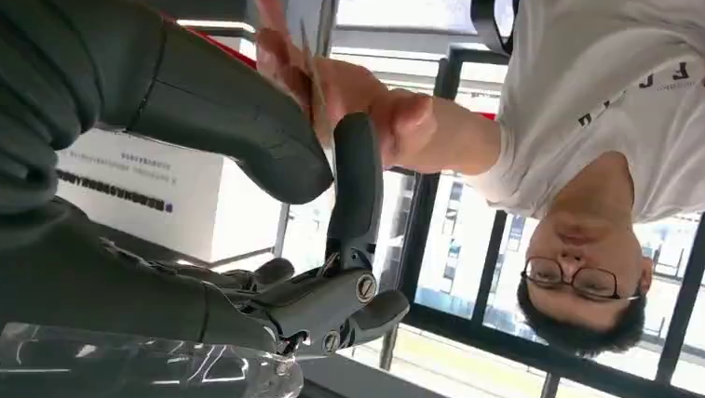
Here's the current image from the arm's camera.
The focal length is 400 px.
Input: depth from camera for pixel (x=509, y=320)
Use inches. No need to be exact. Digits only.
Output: 129
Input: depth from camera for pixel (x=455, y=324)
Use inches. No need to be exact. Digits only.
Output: 131
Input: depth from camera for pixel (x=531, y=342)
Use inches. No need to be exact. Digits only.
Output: 119
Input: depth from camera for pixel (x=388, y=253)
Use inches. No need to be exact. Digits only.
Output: 145
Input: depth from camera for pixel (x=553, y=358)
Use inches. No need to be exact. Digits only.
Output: 116
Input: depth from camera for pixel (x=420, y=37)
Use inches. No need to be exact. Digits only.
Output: 126
